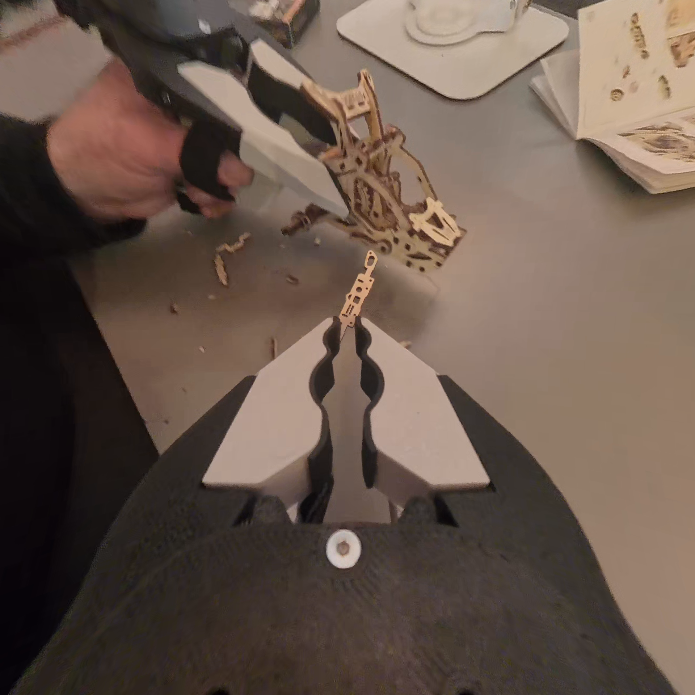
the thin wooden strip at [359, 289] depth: 159 millimetres.
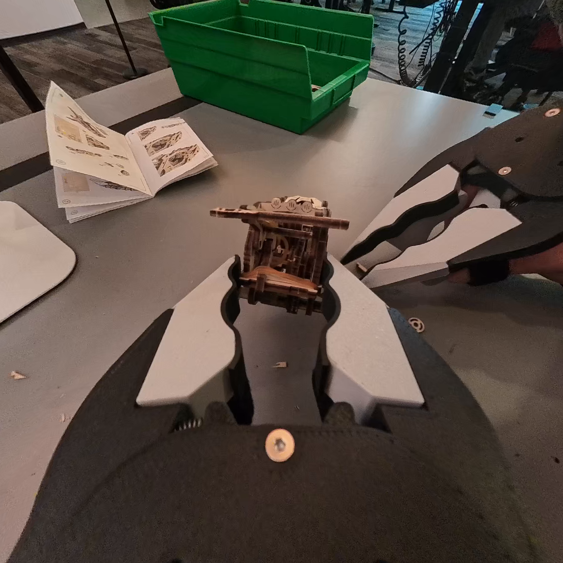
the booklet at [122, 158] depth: 297 millimetres.
